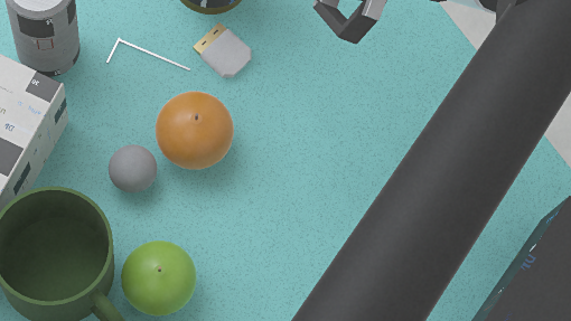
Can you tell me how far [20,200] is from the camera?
98.3 centimetres

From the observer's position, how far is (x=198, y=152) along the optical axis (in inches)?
41.12

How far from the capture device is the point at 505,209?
1.11 m

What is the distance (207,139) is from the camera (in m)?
1.04

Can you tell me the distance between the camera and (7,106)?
99.5cm

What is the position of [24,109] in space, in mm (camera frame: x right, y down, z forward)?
(-200, -40, 996)

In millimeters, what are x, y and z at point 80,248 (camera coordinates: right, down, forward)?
(-167, 72, 1057)

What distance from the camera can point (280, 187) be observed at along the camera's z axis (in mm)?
1095

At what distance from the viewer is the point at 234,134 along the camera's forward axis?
43.48 inches

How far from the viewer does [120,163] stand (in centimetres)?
104.7

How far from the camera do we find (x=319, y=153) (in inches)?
43.62
